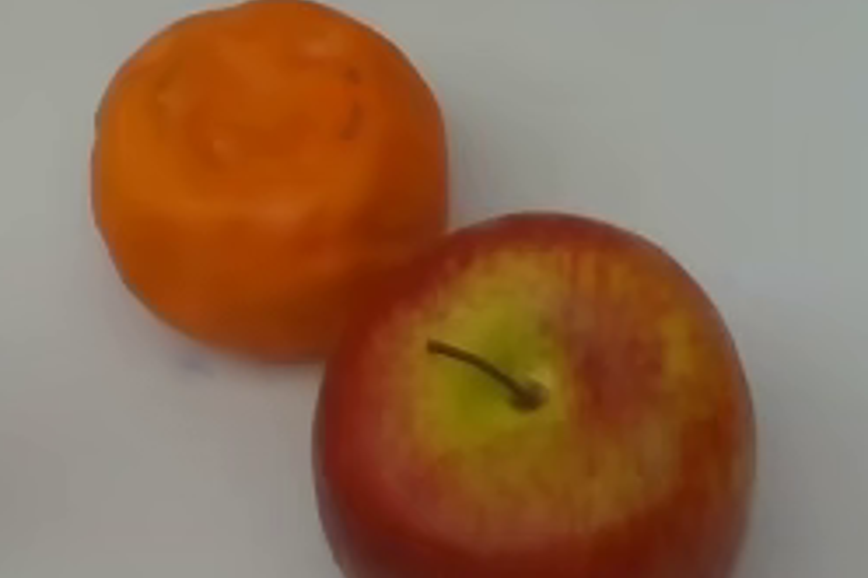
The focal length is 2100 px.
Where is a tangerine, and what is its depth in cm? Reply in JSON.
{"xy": [267, 169], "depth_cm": 39.9}
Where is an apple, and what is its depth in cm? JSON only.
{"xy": [533, 450], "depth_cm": 34.3}
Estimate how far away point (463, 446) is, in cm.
34.4
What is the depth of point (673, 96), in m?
0.479
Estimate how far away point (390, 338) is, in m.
0.358
